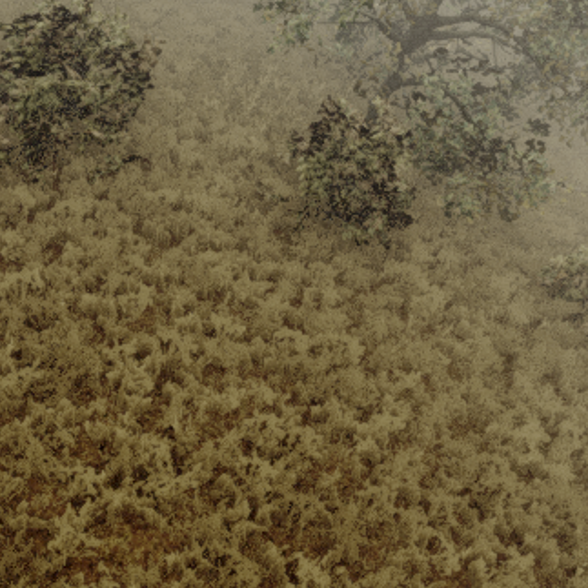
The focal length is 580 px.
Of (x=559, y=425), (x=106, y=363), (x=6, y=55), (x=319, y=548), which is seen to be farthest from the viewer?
(x=6, y=55)

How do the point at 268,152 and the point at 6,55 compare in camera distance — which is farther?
the point at 268,152

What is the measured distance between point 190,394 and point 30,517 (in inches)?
92.0

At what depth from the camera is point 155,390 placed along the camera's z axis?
8.21 metres

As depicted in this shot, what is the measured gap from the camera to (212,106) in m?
13.6

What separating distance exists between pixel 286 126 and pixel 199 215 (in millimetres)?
4219

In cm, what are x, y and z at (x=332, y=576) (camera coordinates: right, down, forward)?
(42, 317, 688)

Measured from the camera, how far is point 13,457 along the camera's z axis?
6.96m

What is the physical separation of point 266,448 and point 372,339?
3082 millimetres

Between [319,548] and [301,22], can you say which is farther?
[301,22]

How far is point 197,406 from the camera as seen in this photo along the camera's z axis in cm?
823

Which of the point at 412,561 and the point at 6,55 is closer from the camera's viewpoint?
the point at 412,561

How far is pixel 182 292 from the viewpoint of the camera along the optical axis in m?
9.14

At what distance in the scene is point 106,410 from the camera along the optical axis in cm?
777

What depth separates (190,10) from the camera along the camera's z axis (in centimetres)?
1773

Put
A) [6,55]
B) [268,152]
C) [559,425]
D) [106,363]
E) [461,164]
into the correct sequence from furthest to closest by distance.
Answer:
[268,152]
[461,164]
[6,55]
[559,425]
[106,363]

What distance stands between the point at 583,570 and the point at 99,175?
9.68 meters

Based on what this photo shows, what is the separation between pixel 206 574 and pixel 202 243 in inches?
221

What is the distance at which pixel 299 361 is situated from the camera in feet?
28.2

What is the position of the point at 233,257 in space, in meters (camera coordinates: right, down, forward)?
(-1.06, -0.67, 10.15)

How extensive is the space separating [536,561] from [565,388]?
3.50 metres

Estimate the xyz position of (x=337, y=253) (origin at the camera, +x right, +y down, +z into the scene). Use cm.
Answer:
(84, -82, 1133)

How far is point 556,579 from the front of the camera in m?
8.07
